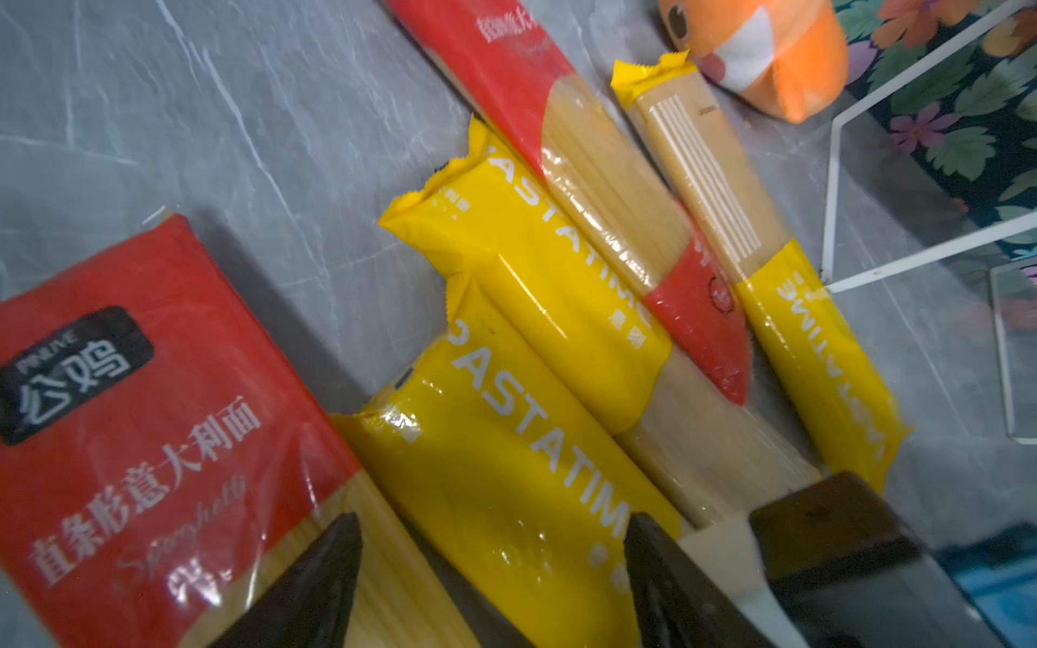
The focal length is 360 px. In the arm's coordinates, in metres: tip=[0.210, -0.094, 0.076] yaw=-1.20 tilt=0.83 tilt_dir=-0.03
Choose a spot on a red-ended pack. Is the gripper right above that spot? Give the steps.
Red-ended pack: at (178, 466)
Where the gripper would land: (441, 504)
Error right in the image ≈ -0.082 m
Error up in the image ≈ 0.017 m
Image right, in the arm's axes = (cos(yaw), sin(yaw)) = (cos(-1.20), sin(-1.20)) = (0.362, -0.932)
Image up, in the arm's axes = (-sin(yaw), cos(yaw)) = (0.932, 0.362)
Move = error right × image right + error up × image up = -0.082 × (0.362, -0.932) + 0.017 × (0.932, 0.362) = (-0.014, 0.083) m
Goal = tip + move = (0.210, -0.094) + (-0.014, 0.083) = (0.196, -0.011) m
Distance to move = √((-0.014)² + 0.083²) = 0.084 m
Lined up (within 0.02 m)? 0.084 ≥ 0.02, so no
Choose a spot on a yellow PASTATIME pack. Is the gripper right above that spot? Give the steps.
Yellow PASTATIME pack: at (484, 223)
Where the gripper would land: (441, 504)
Error right in the image ≈ 0.012 m
Error up in the image ≈ 0.112 m
Image right, in the arm's axes = (cos(yaw), sin(yaw)) = (cos(-1.20), sin(-1.20)) = (0.362, -0.932)
Image up, in the arm's axes = (-sin(yaw), cos(yaw)) = (0.932, 0.362)
Move = error right × image right + error up × image up = 0.012 × (0.362, -0.932) + 0.112 × (0.932, 0.362) = (0.109, 0.029) m
Goal = tip + move = (0.210, -0.094) + (0.109, 0.029) = (0.319, -0.065) m
Distance to move = √(0.109² + 0.029²) = 0.113 m
Lined up (within 0.02 m)? 0.113 ≥ 0.02, so no
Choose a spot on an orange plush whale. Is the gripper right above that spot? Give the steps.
Orange plush whale: at (768, 48)
Where the gripper would land: (441, 504)
Error right in the image ≈ 0.221 m
Error up in the image ≈ 0.278 m
Image right, in the arm's axes = (cos(yaw), sin(yaw)) = (cos(-1.20), sin(-1.20)) = (0.362, -0.932)
Image up, in the arm's axes = (-sin(yaw), cos(yaw)) = (0.932, 0.362)
Move = error right × image right + error up × image up = 0.221 × (0.362, -0.932) + 0.278 × (0.932, 0.362) = (0.339, -0.105) m
Goal = tip + move = (0.210, -0.094) + (0.339, -0.105) = (0.549, -0.199) m
Distance to move = √(0.339² + (-0.105)²) = 0.355 m
Lined up (within 0.02 m)? 0.355 ≥ 0.02, so no
